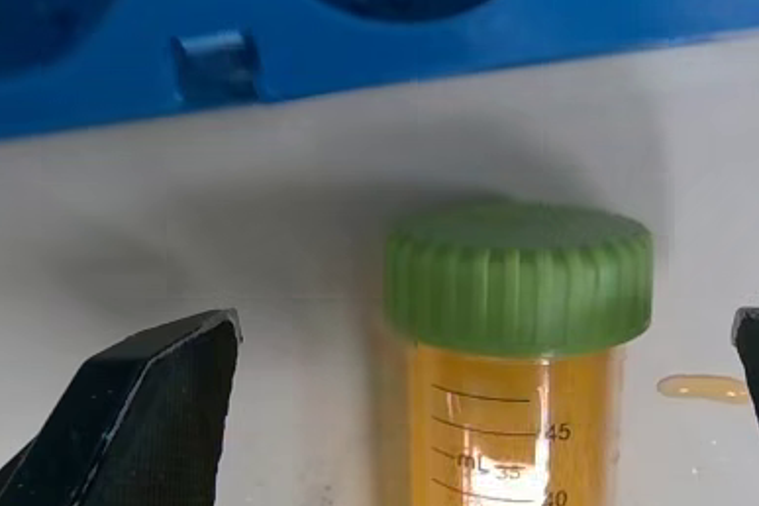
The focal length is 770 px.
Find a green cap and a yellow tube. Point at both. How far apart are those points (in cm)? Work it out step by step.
Green cap: pixel (489, 277), depth ≈ 9.4 cm
Yellow tube: pixel (516, 434), depth ≈ 10.2 cm
Difference across the image ≈ 2.1 cm
Depth difference = 10.2 − 9.4 = 0.8 cm
Straight-line distance = √(difference across the image² + depth difference²) = √(2.1² + 0.8²) = 2.2 cm
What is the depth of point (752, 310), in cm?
10.3
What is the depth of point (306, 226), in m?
0.114
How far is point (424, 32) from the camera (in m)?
0.081
